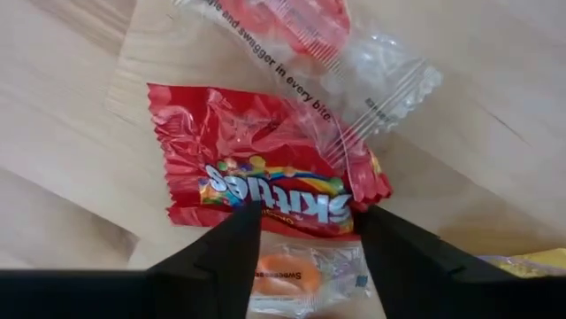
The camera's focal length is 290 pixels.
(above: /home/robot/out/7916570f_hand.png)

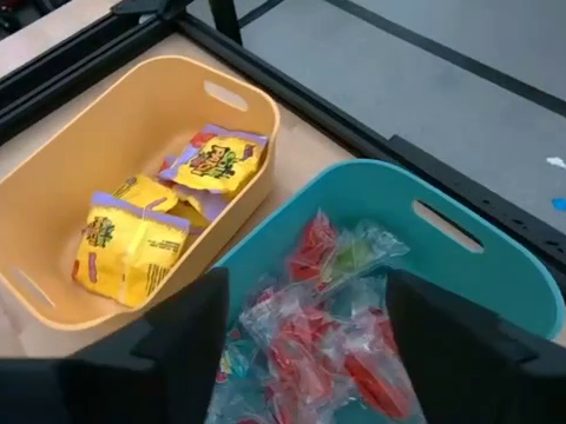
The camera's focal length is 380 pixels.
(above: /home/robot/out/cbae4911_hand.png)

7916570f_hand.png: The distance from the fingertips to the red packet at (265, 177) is 2.7 centimeters.
